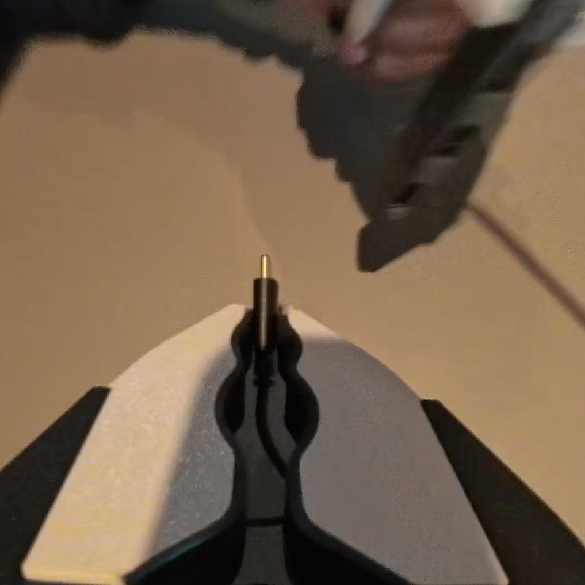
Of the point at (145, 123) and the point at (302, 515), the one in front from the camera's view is the point at (302, 515).
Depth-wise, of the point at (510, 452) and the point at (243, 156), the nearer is the point at (510, 452).
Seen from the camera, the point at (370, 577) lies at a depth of 0.06 m.
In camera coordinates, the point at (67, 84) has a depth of 0.27 m.
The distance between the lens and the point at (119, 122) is 0.26 m.
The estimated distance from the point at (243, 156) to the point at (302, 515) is 0.20 m.
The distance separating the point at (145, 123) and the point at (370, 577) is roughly 0.25 m.
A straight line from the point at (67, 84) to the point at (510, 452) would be 0.28 m long.
